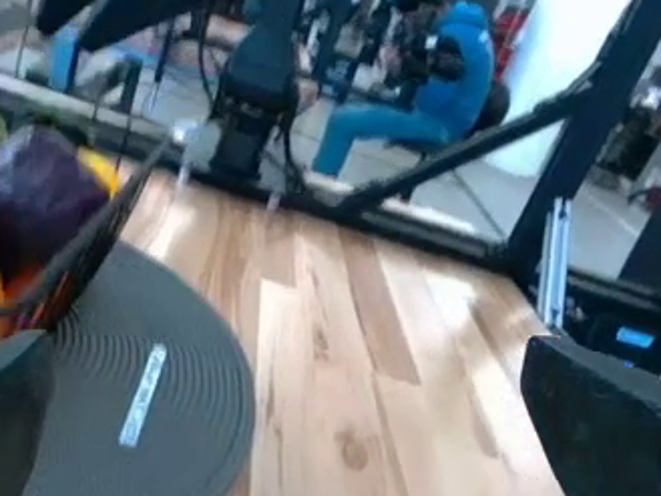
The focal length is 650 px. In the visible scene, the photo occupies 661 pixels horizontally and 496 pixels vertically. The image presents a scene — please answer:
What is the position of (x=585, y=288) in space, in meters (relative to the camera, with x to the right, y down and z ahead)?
(0.306, 0.049, 0.836)

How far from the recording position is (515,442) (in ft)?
1.592

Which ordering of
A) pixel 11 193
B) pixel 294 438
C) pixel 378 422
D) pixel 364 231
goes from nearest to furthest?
pixel 11 193 → pixel 294 438 → pixel 378 422 → pixel 364 231

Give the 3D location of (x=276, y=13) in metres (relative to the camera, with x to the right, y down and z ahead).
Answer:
(-0.056, -0.238, 0.657)

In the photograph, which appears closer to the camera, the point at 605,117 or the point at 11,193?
the point at 11,193

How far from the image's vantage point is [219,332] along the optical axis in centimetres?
46.7

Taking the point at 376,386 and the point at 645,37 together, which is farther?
the point at 645,37

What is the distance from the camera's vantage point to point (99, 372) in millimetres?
374

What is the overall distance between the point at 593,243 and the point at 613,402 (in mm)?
4141

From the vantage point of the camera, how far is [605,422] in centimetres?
9.3

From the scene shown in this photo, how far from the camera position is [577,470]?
3.90 inches

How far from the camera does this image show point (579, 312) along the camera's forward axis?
847mm

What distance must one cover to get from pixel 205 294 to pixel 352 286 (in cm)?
16.7

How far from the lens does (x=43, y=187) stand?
29.0 cm

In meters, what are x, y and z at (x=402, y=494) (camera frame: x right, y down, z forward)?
(0.041, 0.144, 0.387)

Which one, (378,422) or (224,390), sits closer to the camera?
(224,390)

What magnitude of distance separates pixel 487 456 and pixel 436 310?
0.695ft

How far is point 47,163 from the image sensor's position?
294 mm

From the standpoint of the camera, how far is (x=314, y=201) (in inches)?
30.10

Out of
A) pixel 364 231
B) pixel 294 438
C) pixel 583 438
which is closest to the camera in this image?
pixel 583 438

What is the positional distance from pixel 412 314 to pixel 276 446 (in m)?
0.269

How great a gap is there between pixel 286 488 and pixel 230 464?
0.033m

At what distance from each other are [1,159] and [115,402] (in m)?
0.149
